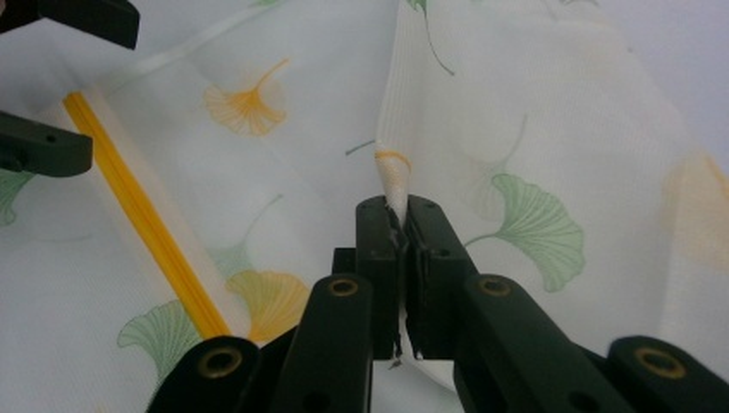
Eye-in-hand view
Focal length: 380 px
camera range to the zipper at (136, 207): 19.0 cm
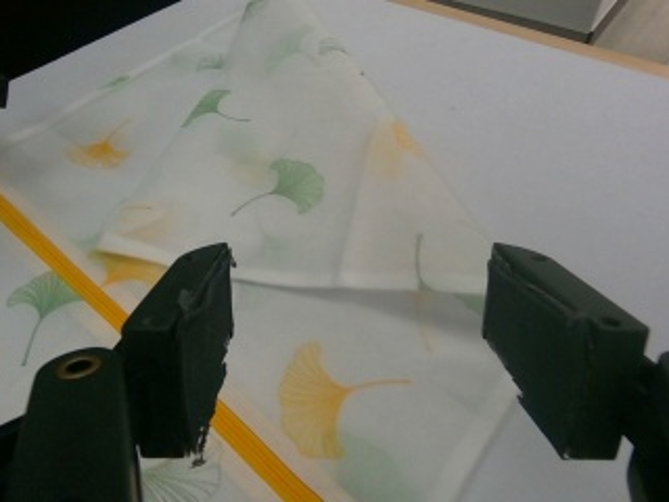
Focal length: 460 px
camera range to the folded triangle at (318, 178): 30.3 cm
